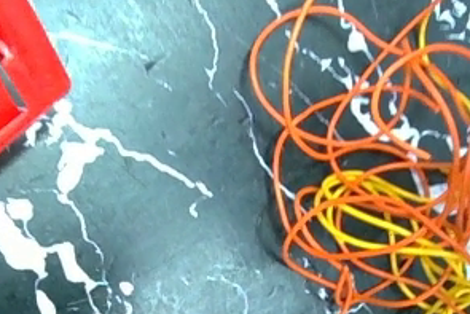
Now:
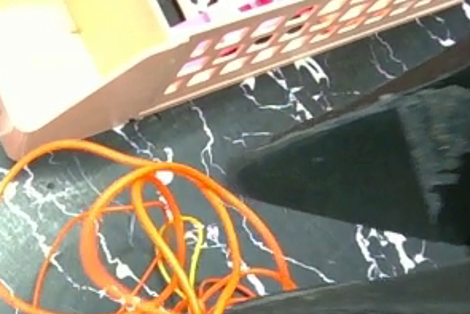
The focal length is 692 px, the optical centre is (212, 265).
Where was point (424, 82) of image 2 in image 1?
moved
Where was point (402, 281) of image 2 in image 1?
moved
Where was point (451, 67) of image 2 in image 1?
moved
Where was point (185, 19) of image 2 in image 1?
out of view
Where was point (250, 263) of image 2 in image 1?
out of view
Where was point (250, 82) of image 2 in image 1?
out of view
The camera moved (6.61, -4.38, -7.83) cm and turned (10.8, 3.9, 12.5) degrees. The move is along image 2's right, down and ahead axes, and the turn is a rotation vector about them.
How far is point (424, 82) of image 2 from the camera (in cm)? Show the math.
In image 1: it moved, so can't triangulate
Estimated depth ≈ 17.8 cm
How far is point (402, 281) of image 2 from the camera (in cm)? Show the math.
In image 1: it moved, so can't triangulate
Estimated depth ≈ 13.5 cm
